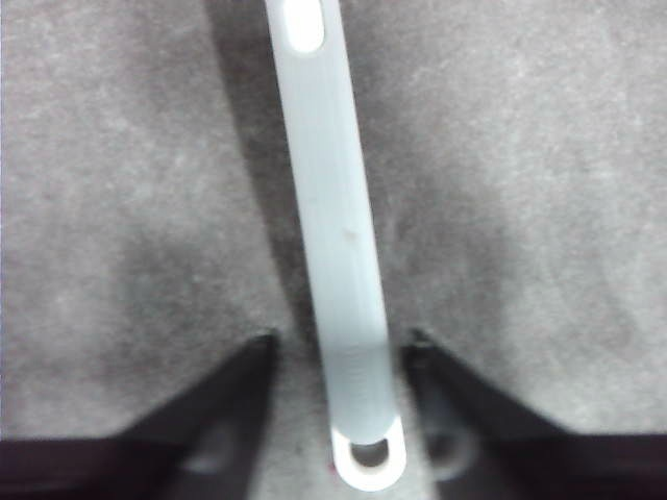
The distance between the lens and the grey handle seen at (x=340, y=228) is 10.9 cm.
The distance between the lens and pixel (x=499, y=331) is 13.8 cm.
Compared with pixel (x=559, y=431), pixel (x=499, y=297) is farther from the lens by 6.1 cm.
From the camera's viewpoint, the farther of pixel (x=365, y=349) and pixel (x=229, y=329) is pixel (x=229, y=329).
Relative to the camera, pixel (x=24, y=255) sits at a depth of 12.9 cm.
The actual distance between pixel (x=499, y=297) and the grey handle seen at (x=340, y=228) is close to 5.8 cm.
The segment joining pixel (x=229, y=329) and pixel (x=24, y=255) has a length of 5.9 cm.
Pixel (x=365, y=349) lies at a distance from pixel (x=550, y=21) of about 11.5 cm.
